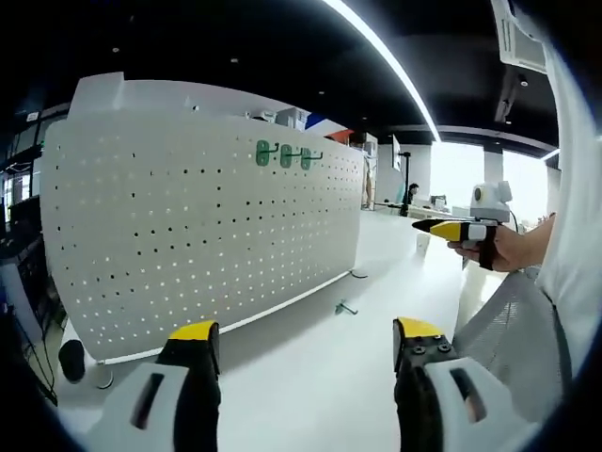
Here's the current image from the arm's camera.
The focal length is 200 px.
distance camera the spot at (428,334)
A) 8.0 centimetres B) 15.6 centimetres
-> A) 8.0 centimetres
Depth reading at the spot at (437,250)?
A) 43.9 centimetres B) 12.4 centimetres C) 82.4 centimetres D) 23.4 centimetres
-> C) 82.4 centimetres
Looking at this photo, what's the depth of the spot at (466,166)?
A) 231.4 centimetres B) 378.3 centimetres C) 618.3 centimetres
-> B) 378.3 centimetres
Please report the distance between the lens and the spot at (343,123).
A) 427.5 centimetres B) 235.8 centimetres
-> A) 427.5 centimetres
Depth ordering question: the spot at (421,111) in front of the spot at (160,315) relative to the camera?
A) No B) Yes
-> A) No
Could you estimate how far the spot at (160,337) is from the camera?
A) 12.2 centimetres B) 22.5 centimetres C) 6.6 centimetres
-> B) 22.5 centimetres
